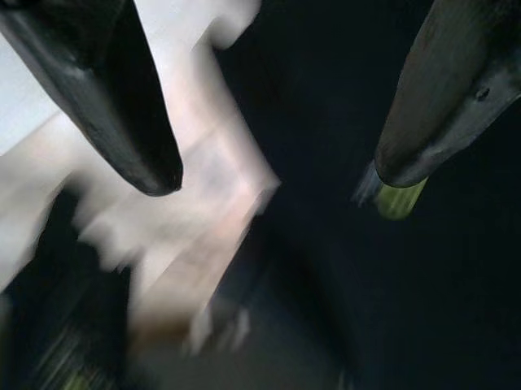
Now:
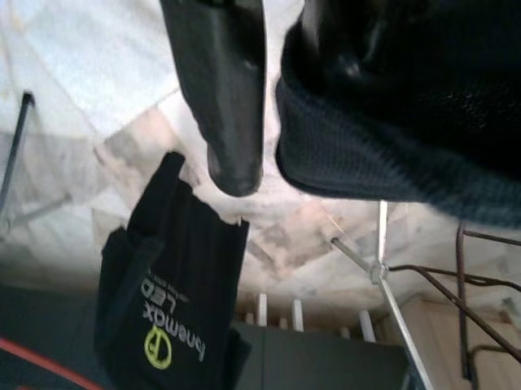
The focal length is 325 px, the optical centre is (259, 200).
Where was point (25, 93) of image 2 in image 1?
out of view
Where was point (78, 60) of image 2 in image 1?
out of view
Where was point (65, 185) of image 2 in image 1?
out of view
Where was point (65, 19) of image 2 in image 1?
out of view
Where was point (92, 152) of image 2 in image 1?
out of view
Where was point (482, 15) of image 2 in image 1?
moved
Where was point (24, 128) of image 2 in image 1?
out of view
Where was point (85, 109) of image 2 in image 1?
out of view
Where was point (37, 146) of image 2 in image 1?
out of view
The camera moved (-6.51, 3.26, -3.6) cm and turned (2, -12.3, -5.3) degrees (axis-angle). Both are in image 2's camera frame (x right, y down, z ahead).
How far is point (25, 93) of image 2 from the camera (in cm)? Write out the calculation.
Match in image 1: out of view, so can't triangulate
Depth ~ 86.0 cm
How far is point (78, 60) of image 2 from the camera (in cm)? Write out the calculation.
Match in image 1: out of view, so can't triangulate
Depth ~ 79.9 cm
